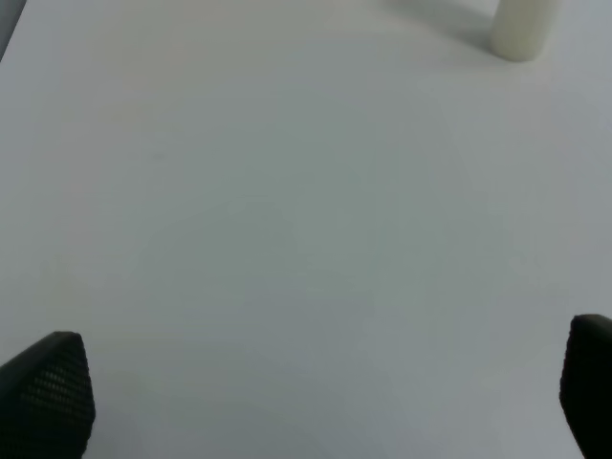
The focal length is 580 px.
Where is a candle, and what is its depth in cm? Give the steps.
Pixel: (524, 26)
Edges: (490, 31), (550, 31)
Size in the image = 550 - 490 = 60 px
True size ~ 4.9 cm
Distance from the camera = focal length * true size / size in the image = 580 * 4.9 / 60 = 47.4 cm
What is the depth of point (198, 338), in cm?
37.4
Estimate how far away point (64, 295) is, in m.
0.389
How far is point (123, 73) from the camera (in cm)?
50.0
